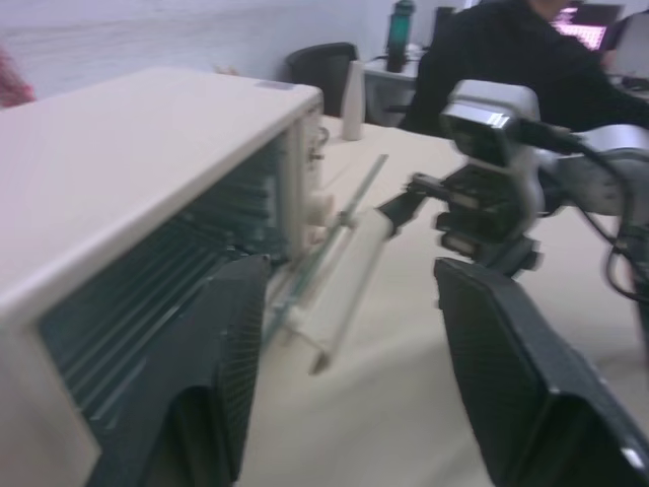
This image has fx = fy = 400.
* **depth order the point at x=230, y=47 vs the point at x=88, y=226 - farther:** the point at x=230, y=47
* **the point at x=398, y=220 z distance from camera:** 308 mm
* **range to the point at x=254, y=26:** 941 mm
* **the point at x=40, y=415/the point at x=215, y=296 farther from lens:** the point at x=40, y=415
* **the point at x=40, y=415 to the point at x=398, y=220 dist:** 243 mm
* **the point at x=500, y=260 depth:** 288 mm
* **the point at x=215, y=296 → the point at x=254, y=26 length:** 1024 mm
